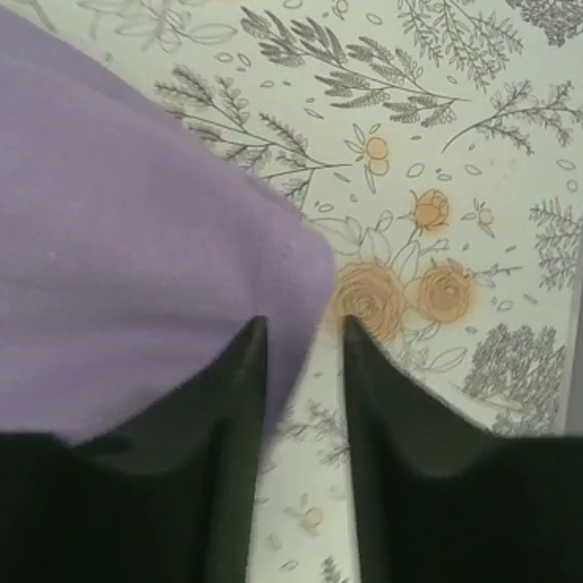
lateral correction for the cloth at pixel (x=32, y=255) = 94 millimeters left
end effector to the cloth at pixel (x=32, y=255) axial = 54 millimeters
